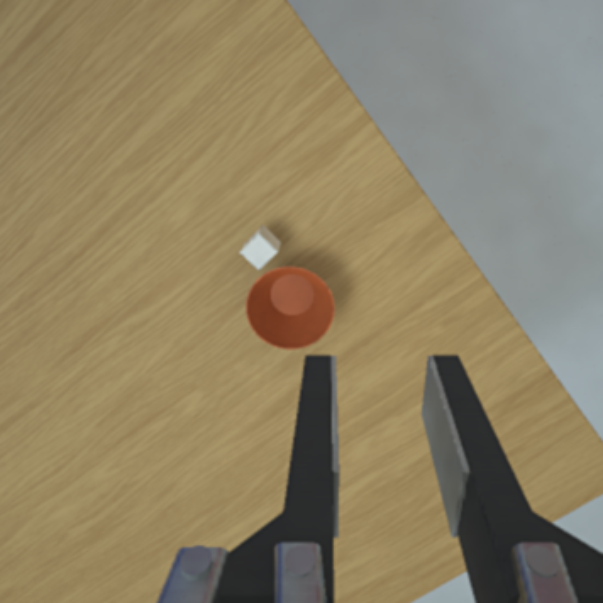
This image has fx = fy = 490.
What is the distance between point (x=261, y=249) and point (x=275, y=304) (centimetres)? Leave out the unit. 8
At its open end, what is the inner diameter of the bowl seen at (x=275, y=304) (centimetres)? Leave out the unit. 9
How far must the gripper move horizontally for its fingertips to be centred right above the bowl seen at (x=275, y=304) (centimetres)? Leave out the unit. 12
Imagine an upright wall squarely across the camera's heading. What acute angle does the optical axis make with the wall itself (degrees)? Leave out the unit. 21
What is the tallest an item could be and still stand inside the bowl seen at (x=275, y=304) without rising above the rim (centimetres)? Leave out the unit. 4
